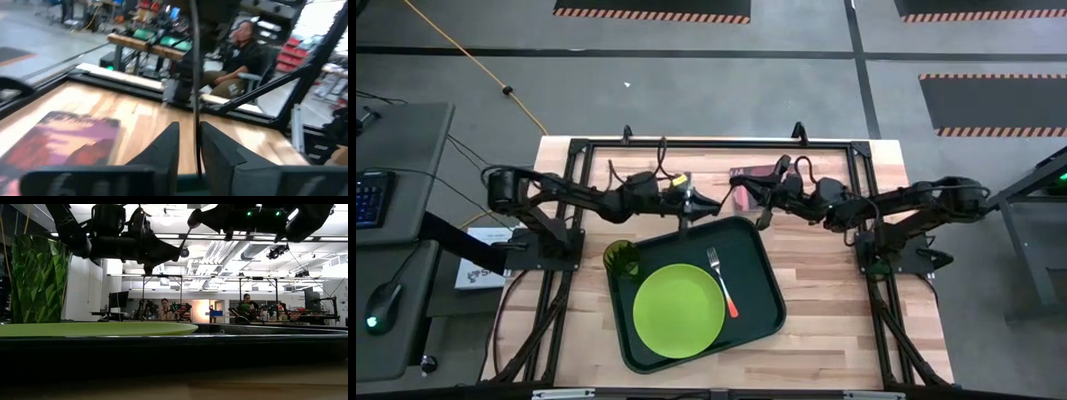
(1) How far left/right, up/down and in/out from the fingertips is the book at (x=71, y=142), in centimetres? Return JSON. Use signs: + is right and down and forward.
Solution: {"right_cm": -20.2, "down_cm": 12.9, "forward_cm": 17.9}
